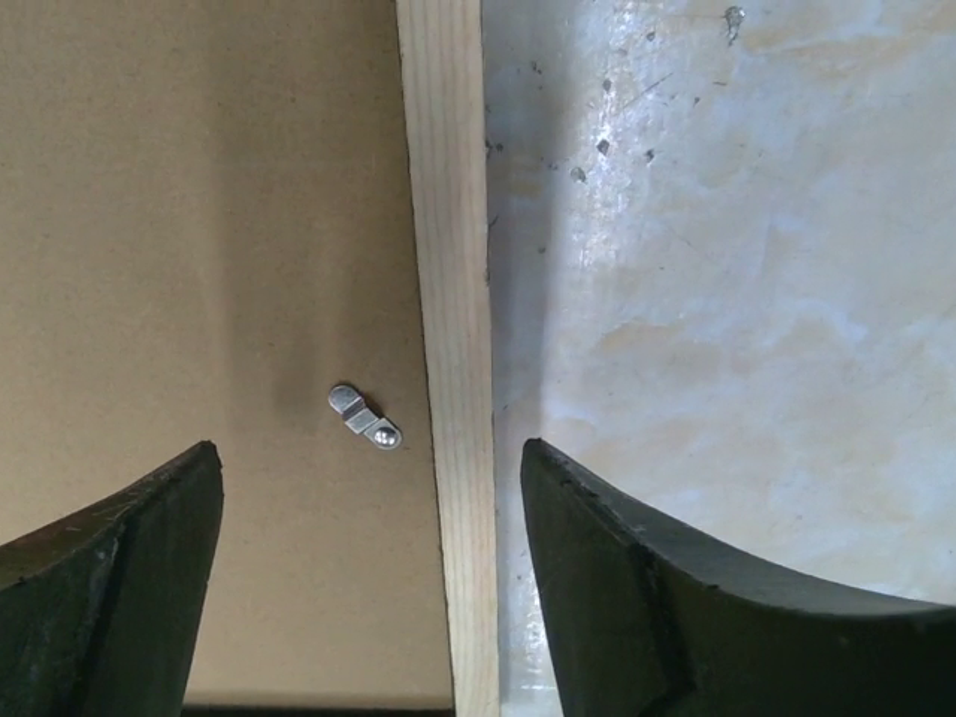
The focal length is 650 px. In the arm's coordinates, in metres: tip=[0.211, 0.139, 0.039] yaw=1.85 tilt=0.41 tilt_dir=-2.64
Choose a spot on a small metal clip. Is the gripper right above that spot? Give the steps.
Small metal clip: at (368, 424)
Going straight down, the gripper lands at: (382, 398)
Offset right in the picture: about -0.004 m
Offset up in the picture: about -0.008 m
Picture right, in the arm's axes = (cos(yaw), sin(yaw)) = (cos(1.85), sin(1.85)) = (-0.276, 0.961)
Picture up, in the arm's axes = (-sin(yaw), cos(yaw)) = (-0.961, -0.276)
Move = offset right * picture right + offset up * picture up = -0.004 * (-0.276, 0.961) + (-0.008) * (-0.961, -0.276) = (0.009, -0.002) m
Goal = tip + move = (0.211, 0.139) + (0.009, -0.002) = (0.220, 0.137) m
Length of the move = sqrt(0.009^2 + (-0.002)^2) = 0.009 m
Lined up (within 0.02 m)? 0.009 < 0.02, so yes
